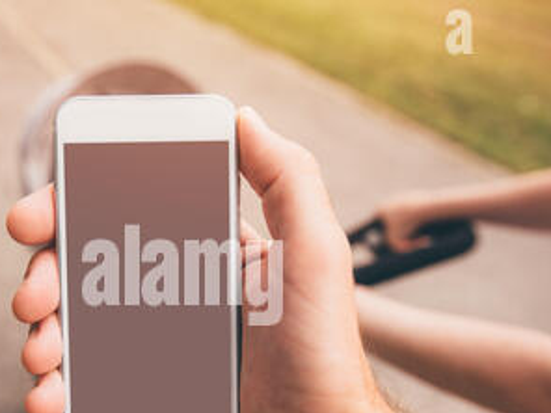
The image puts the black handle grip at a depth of 0.681m.
